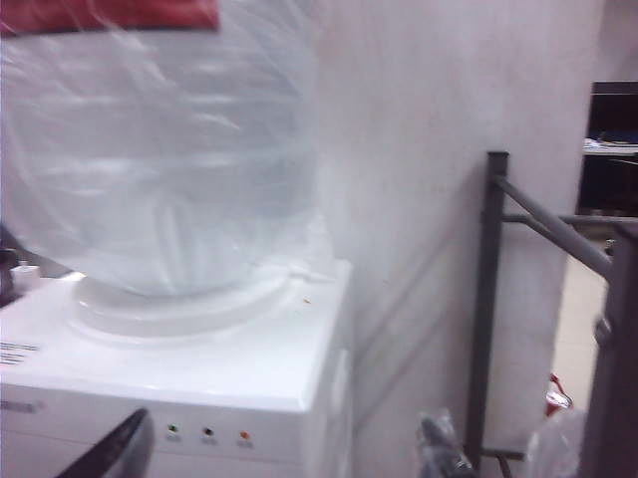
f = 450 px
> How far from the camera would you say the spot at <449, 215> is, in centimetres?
Roughly 50.6 cm from the viewpoint.
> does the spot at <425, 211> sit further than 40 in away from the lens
No.
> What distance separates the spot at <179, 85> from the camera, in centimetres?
Estimated at 27.6 cm.
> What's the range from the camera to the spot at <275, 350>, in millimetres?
334 mm from the camera.
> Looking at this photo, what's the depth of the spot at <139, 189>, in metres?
The camera is 0.289 m from the spot at <139, 189>.
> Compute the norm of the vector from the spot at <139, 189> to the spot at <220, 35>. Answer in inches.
Approximately 4.3 in.
